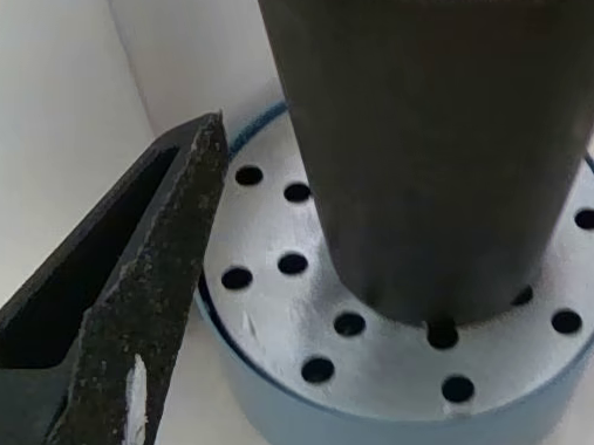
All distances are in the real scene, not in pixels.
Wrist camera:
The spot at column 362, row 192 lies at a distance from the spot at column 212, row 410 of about 113 millimetres.
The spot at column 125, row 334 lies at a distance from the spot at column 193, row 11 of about 118 millimetres.
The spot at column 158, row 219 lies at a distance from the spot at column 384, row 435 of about 104 millimetres.
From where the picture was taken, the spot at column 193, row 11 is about 192 millimetres away.
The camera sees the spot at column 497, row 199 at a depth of 147 millimetres.
